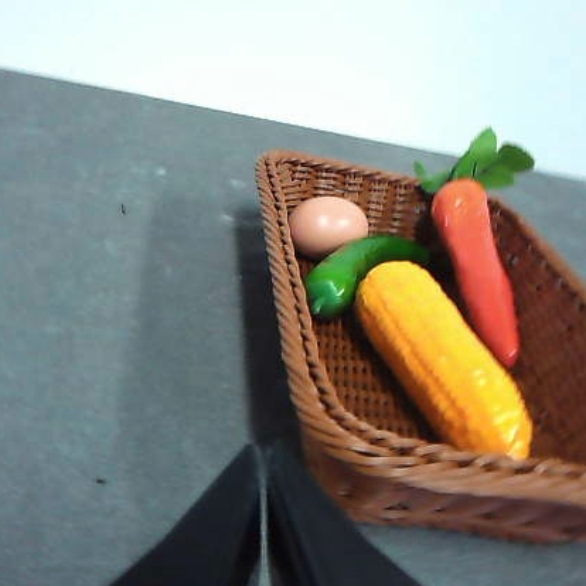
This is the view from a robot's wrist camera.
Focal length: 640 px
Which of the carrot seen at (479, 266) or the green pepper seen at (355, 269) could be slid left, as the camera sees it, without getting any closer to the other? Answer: The green pepper
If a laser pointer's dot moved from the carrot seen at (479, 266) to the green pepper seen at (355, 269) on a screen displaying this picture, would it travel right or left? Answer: Left
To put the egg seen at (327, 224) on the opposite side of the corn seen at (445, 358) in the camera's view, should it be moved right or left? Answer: Right
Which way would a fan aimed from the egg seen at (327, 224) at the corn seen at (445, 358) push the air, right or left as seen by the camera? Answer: Right
